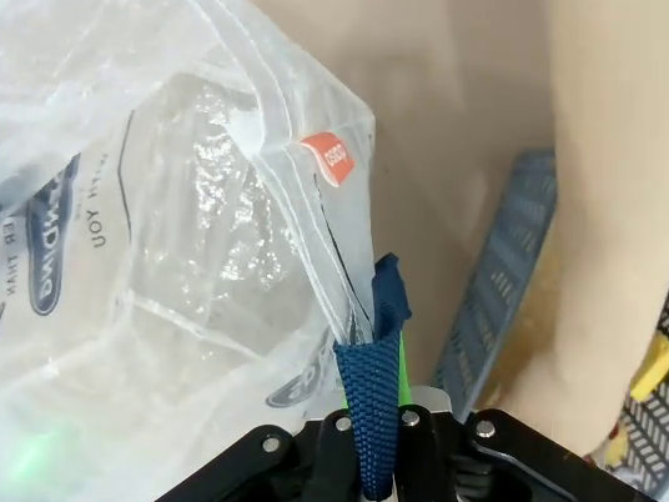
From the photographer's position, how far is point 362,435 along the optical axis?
0.091 metres

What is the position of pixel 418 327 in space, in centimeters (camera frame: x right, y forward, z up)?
(7.6, 39.8, -6.9)

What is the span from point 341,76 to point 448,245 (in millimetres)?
167

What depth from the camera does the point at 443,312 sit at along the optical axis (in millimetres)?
392

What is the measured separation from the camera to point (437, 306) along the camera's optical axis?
39.1 cm

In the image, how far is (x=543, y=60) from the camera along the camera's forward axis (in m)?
0.329

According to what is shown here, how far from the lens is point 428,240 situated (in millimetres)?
378

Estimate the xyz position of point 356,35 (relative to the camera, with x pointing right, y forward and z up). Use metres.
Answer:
(0.018, 0.340, 0.175)

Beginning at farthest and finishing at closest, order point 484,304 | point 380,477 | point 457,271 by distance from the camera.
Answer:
point 457,271 → point 484,304 → point 380,477

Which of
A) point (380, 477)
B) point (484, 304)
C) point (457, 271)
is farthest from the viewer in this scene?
point (457, 271)

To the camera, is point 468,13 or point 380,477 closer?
point 380,477

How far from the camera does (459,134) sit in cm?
35.3

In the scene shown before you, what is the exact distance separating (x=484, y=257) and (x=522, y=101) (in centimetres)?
13.4

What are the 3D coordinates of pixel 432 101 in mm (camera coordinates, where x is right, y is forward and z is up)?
(80, 349, 121)

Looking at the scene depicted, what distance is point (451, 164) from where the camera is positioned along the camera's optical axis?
36.0cm

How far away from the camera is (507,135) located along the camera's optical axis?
1.144 feet

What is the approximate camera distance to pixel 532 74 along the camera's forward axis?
1.092 feet

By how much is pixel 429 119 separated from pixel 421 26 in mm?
78

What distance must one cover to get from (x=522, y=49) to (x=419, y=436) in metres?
0.342

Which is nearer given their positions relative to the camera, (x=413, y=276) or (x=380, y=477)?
(x=380, y=477)

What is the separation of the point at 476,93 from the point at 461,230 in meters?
0.116

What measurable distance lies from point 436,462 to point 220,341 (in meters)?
0.275

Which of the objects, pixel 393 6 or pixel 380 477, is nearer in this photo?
pixel 380 477
